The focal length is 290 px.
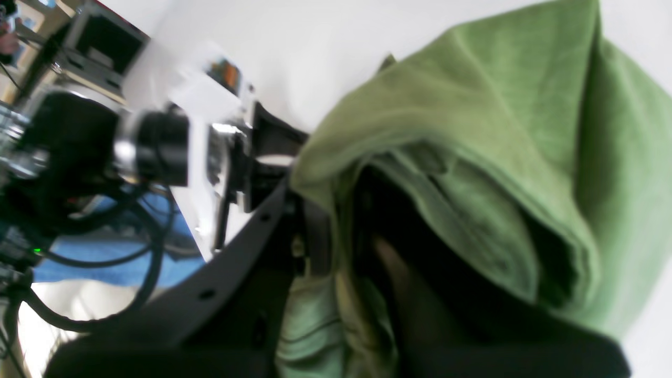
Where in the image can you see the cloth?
(471, 157)

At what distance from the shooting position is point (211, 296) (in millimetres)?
57

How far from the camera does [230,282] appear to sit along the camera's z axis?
6.0cm
